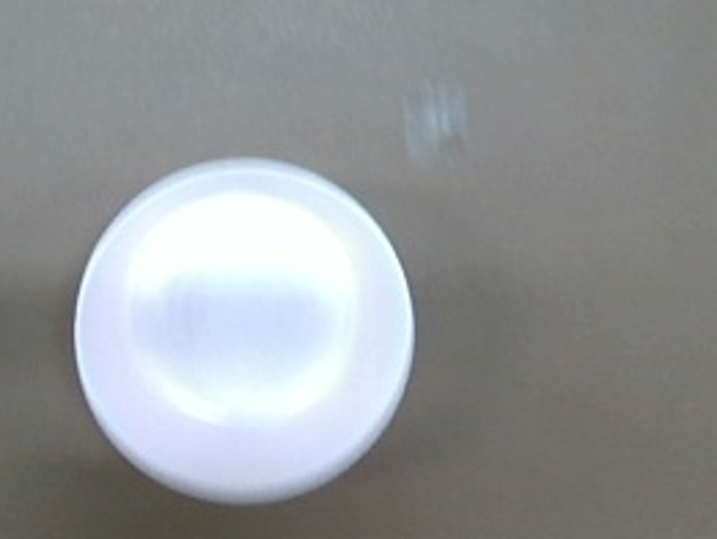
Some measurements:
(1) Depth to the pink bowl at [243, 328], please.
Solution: roughly 418 millimeters
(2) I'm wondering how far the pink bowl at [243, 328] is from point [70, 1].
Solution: roughly 141 millimeters
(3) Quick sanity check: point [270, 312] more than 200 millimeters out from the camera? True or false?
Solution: true
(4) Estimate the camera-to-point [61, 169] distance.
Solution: roughly 404 millimeters
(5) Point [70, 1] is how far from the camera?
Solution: roughly 396 millimeters
